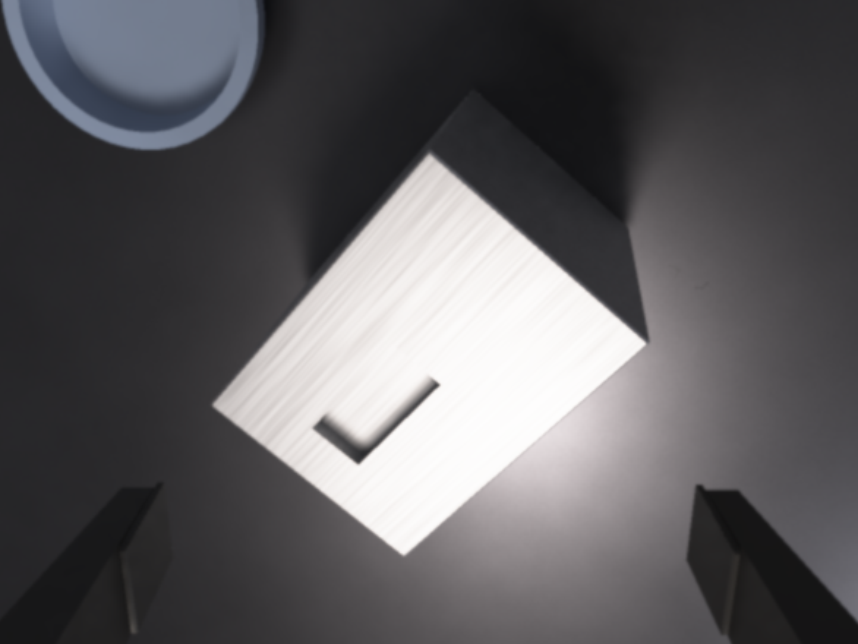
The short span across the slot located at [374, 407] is 12 millimetres.
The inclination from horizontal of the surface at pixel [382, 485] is 0°.
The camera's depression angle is 64°.
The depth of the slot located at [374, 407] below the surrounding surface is 4 millimetres.
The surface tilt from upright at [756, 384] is 90°.
